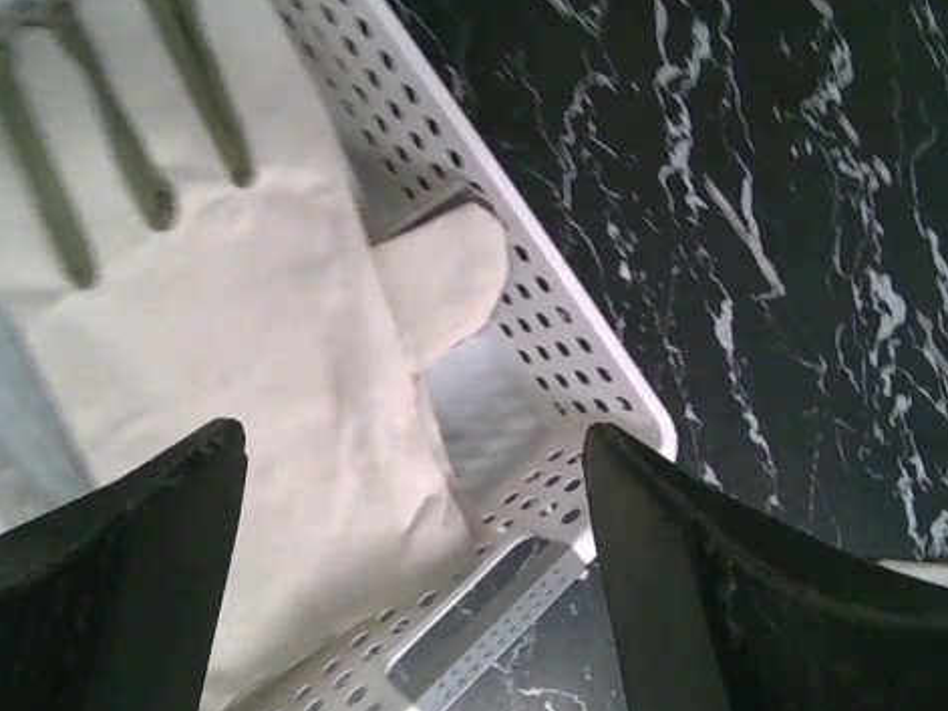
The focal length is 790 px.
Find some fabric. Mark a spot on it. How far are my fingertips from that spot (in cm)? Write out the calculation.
Where the fingertips would meet: pixel (413, 438), depth: about 14.9 cm
Fabric: pixel (216, 291), depth: about 29.1 cm
Ahead = object depth - fingertip depth = 29.1 - 14.9 = 14.2 cm
Right of the fingertips: about -7.3 cm
Down from the fingertips: about -3.6 cm
Total distance = sqrt(ahead^2 + right^2 + down^2) = sqrt(14.2^2 + (-7.3)^2 + (-3.6)^2) = 16.4 cm
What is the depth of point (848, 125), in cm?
47.5
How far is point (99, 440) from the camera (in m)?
0.28
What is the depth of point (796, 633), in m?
0.07
